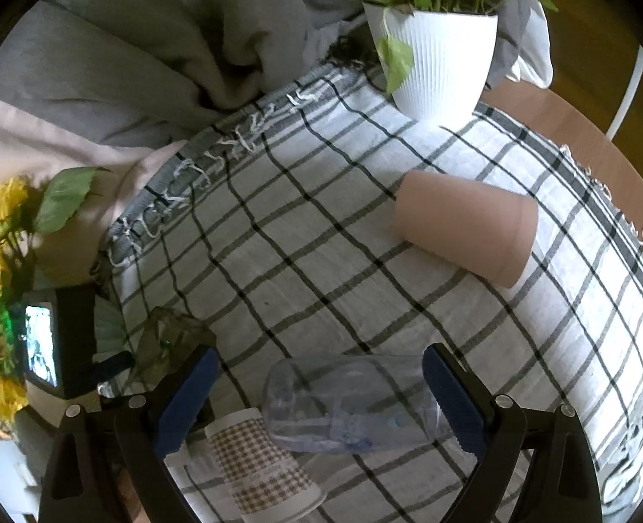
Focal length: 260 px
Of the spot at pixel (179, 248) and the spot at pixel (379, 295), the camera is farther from the spot at pixel (179, 248).
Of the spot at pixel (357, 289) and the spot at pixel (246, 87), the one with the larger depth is the spot at pixel (246, 87).
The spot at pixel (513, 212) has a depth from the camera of 5.6 inches.
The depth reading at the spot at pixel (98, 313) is 9.7 inches.
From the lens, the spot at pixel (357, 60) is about 11.5 inches away.
